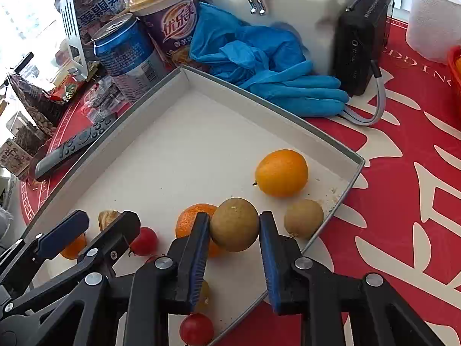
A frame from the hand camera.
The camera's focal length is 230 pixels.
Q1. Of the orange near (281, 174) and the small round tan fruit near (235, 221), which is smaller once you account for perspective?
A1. the small round tan fruit

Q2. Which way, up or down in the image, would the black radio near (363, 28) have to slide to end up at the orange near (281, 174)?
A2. down

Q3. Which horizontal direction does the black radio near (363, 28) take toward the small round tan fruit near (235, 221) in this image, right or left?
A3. left

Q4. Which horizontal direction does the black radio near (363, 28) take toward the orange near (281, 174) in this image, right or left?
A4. left

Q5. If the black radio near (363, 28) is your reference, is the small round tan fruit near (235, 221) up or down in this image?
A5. down

